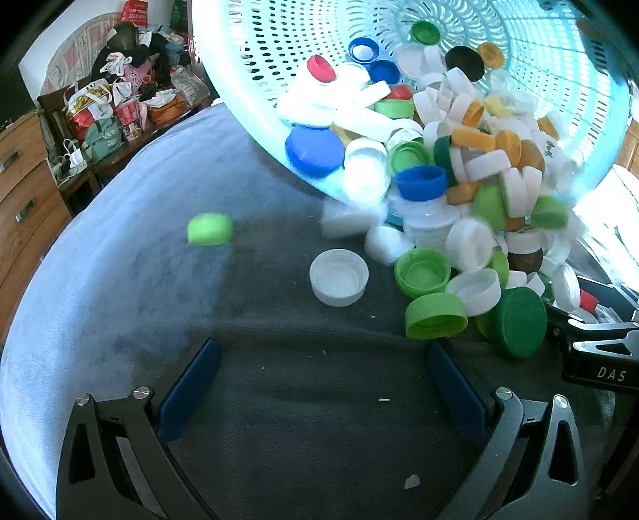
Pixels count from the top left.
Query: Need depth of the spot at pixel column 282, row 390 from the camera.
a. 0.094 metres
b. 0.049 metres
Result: a
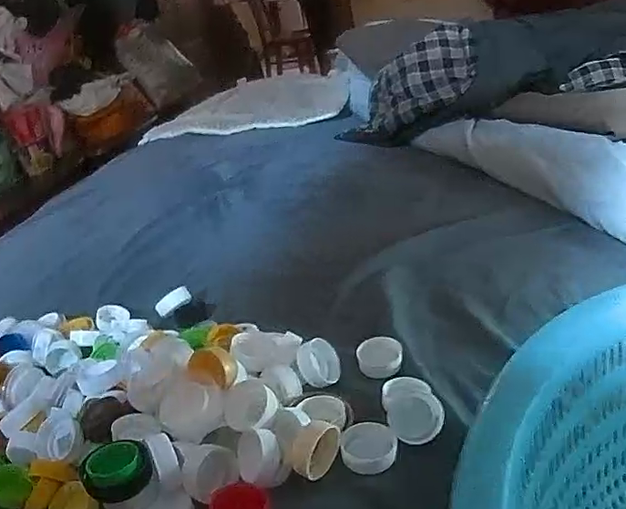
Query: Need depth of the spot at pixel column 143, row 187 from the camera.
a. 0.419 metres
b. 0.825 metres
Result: b
